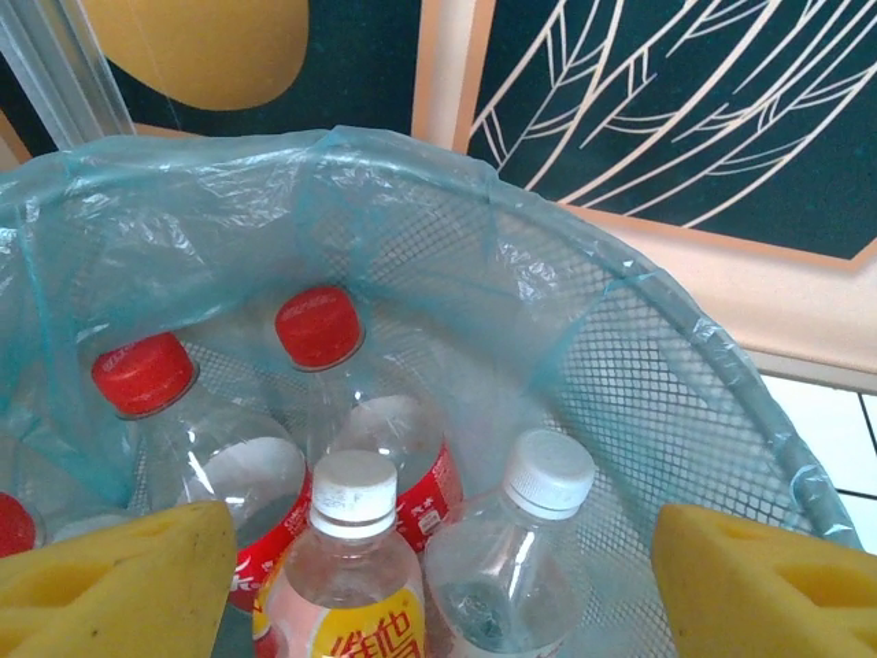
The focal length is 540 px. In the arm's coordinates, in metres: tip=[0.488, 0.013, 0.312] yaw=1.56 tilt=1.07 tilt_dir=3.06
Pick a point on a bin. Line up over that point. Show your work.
Bin: at (644, 370)
Spot straight below the gripper: (399, 617)
Gap right in the picture ≈ 0.063 m
Gap up in the picture ≈ 0.056 m
Picture right, in the arm's axes = (cos(yaw), sin(yaw)) = (cos(1.56), sin(1.56)) = (0.011, 1.000)
Picture up, in the arm's axes = (-sin(yaw), cos(yaw)) = (-1.000, 0.011)
Move = gap right × picture right + gap up × picture up = 0.063 × (0.011, 1.000) + 0.056 × (-1.000, 0.011) = (-0.055, 0.064) m
Target = tip + move = (0.488, 0.013) + (-0.055, 0.064) = (0.433, 0.077) m
Length of the move = √((-0.055)² + 0.064²) = 0.084 m
Already lined up (within 0.02 m)? 0.084 ≥ 0.02, so no
